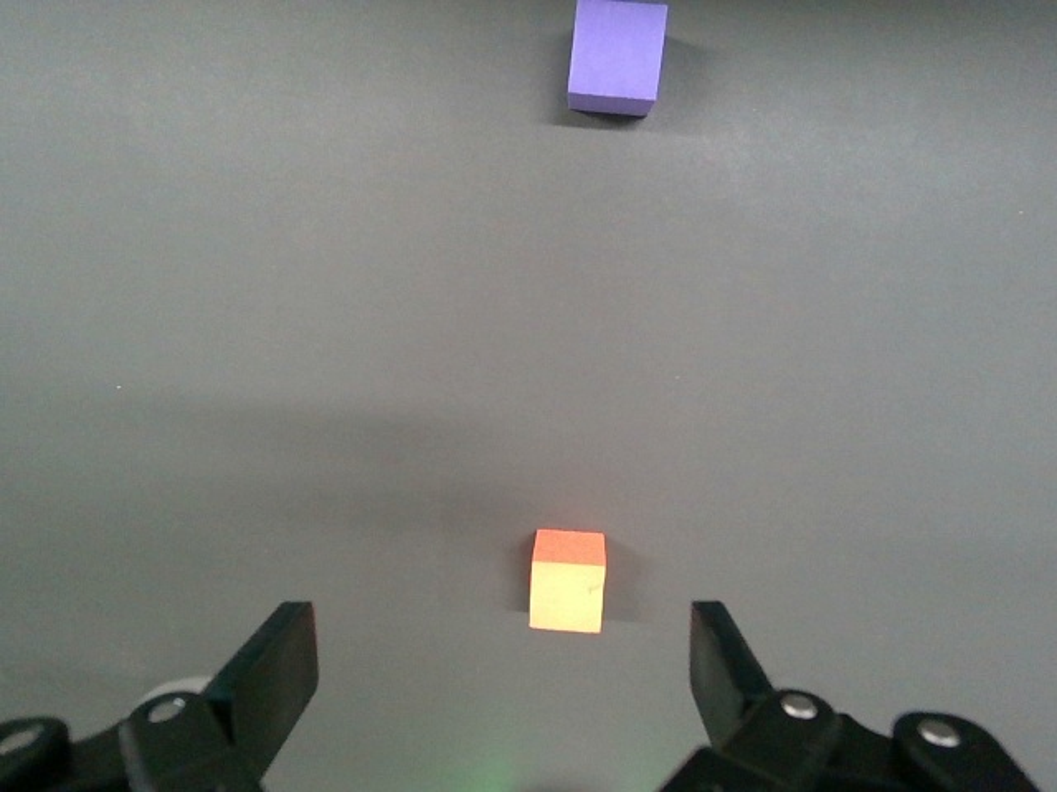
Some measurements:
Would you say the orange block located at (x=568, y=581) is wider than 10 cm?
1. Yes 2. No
2.
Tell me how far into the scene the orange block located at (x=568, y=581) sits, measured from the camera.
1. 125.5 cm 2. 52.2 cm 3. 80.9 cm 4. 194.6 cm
2.
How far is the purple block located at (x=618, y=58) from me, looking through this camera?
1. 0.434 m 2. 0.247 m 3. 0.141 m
1.
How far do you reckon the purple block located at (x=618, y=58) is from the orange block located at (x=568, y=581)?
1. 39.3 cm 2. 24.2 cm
1.
